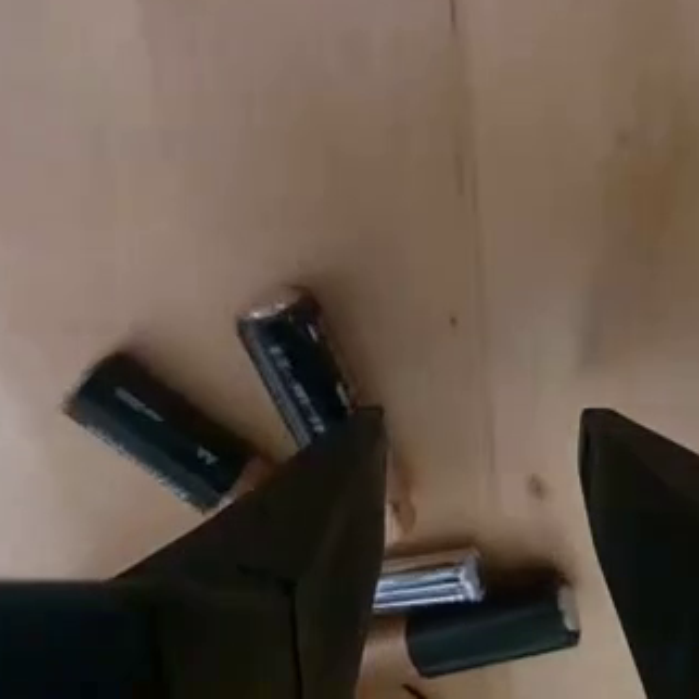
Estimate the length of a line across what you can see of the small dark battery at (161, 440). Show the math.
Real size ~ 1.4 cm
Opposite edges: (142, 466), (190, 404)
Size in pixels = sqrt((190 - 142)**2 + (466 - 404)**2) = 78 px
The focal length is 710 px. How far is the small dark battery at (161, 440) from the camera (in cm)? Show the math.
Distance = focal length * real size / size in pixels = 710 * 1.4 / 78 = 12.7 cm
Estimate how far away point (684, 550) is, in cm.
7.4
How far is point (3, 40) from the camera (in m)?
0.109
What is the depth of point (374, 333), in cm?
12.1
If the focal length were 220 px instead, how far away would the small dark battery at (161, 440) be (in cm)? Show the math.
Distance = focal length * real size / size in pixels = 220 * 1.4 / 78 = 3.9 cm
